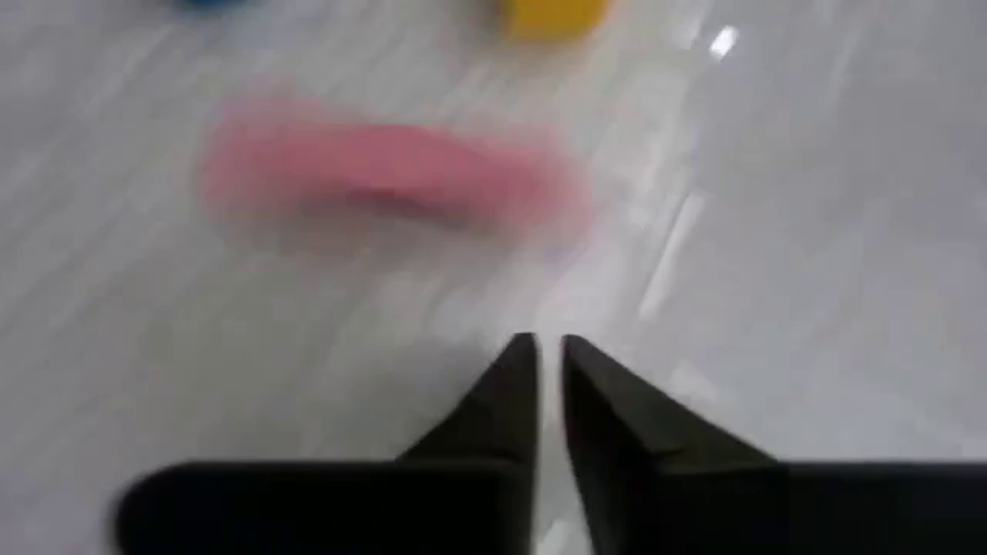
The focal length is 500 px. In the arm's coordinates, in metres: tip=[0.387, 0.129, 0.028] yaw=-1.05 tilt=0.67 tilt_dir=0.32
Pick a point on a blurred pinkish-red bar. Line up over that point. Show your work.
Blurred pinkish-red bar: pixel (386, 162)
Where the gripper would land: (517, 375)
Offset right in the picture ~ -0.038 m
Offset up in the picture ~ 0.059 m
Picture right, in the arm's axes = (cos(yaw), sin(yaw)) = (cos(-1.05), sin(-1.05)) = (0.498, -0.867)
Picture up, in the arm's axes = (-sin(yaw), cos(yaw)) = (0.867, 0.498)
Move = offset right * picture right + offset up * picture up = -0.038 * (0.498, -0.867) + 0.059 * (0.867, 0.498) = (0.032, 0.062) m
Goal = tip + move = (0.387, 0.129) + (0.032, 0.062) = (0.419, 0.191) m
Distance to move = sqrt(0.032**2 + 0.062**2) = 0.070 m
Lined up before moving (within 0.02 m)? 0.070 >= 0.02, so no
